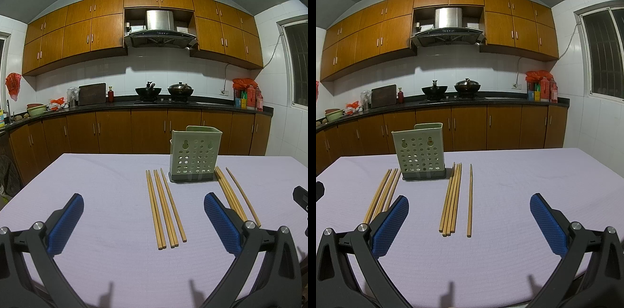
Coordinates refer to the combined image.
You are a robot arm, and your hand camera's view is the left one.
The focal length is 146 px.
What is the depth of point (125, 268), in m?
0.172
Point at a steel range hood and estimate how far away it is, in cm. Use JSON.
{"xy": [160, 30], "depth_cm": 120.3}
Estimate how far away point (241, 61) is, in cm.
144.2
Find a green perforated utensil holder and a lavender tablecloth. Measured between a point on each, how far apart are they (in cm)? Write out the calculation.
Green perforated utensil holder: at (195, 155), depth ~ 36.8 cm
Lavender tablecloth: at (102, 189), depth ~ 37.0 cm
Gap in the image plane ~ 26.1 cm
Depth gap = 37.0 - 36.8 = 0.2 cm
Distance = sqrt(gap in the image plane**2 + depth gap**2) = sqrt(26.1**2 + 0.2**2) = 26.1 cm
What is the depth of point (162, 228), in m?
0.250
